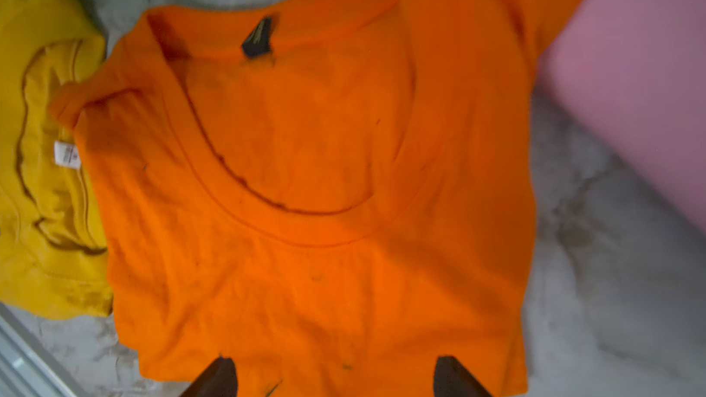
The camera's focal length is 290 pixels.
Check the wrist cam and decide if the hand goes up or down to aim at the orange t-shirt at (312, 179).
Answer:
Head up to aim at the orange t-shirt.
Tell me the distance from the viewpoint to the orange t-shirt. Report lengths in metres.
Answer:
It's roughly 0.149 metres from the lens.
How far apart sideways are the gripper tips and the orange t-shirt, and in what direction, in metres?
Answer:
Estimate: 0.014 metres to the left.
